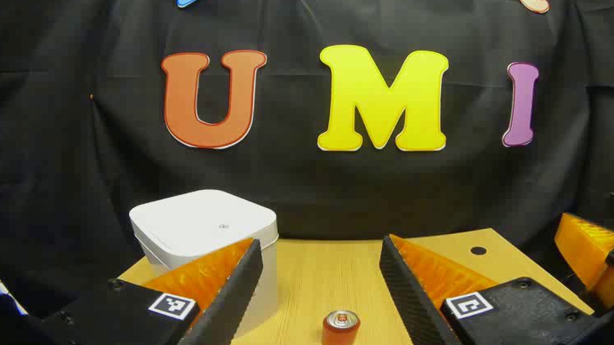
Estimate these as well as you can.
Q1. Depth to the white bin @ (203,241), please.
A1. 31.1cm

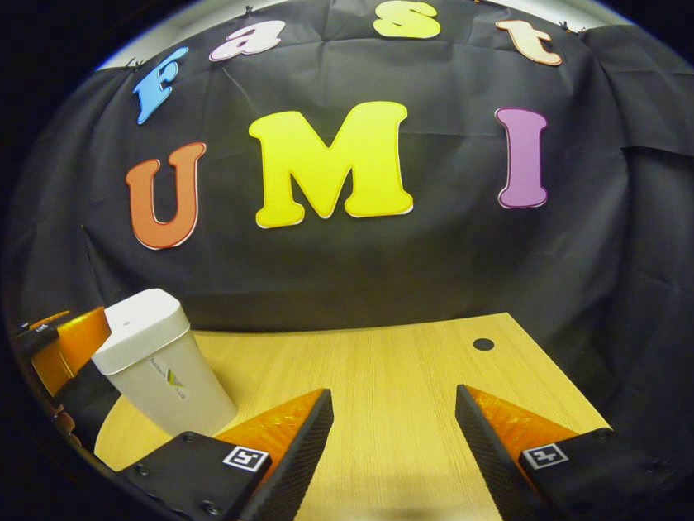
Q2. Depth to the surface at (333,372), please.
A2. 56.7cm

